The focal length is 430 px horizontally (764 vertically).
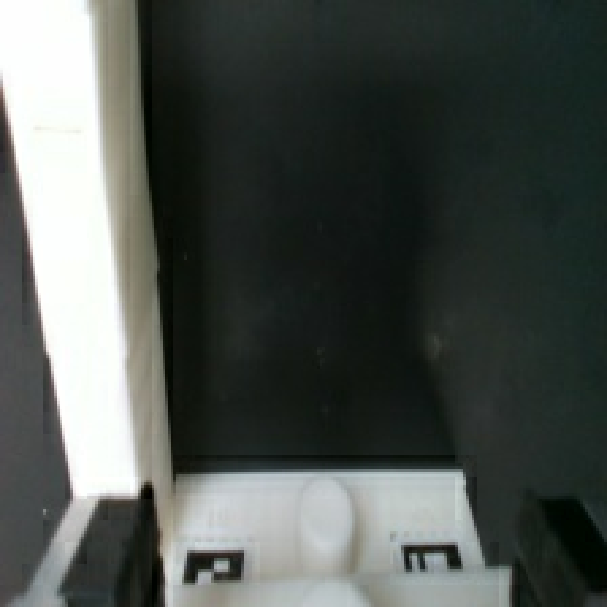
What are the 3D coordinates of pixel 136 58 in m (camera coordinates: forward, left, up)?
(0.122, 0.048, 0.038)

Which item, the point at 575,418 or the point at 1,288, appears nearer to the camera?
the point at 1,288

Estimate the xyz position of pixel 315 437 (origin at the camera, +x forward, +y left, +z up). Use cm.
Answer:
(16.5, -0.3, -3.0)

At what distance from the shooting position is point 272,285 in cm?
14.6

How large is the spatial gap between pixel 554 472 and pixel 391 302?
3.30 inches

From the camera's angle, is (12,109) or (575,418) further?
(575,418)

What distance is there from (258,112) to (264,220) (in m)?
0.02

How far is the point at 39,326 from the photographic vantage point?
147 mm

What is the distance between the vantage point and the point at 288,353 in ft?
0.50

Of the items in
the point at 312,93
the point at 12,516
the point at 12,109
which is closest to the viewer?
the point at 12,109

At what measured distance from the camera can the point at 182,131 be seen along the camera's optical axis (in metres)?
0.13

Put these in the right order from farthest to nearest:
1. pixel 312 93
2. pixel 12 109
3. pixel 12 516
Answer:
pixel 12 516
pixel 312 93
pixel 12 109

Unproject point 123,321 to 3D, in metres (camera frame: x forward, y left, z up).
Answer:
(0.114, 0.049, -0.003)

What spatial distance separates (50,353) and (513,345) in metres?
0.15

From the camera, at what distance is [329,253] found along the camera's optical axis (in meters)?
0.14

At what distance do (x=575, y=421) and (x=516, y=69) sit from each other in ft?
0.28

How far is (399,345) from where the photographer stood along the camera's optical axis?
0.505 feet

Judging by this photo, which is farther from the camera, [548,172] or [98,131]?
[548,172]

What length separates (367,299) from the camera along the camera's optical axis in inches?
5.83

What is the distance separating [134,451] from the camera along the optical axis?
0.412ft

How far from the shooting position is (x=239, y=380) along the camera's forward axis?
156 millimetres

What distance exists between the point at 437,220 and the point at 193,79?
8.0 cm

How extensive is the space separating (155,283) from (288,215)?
0.05 m
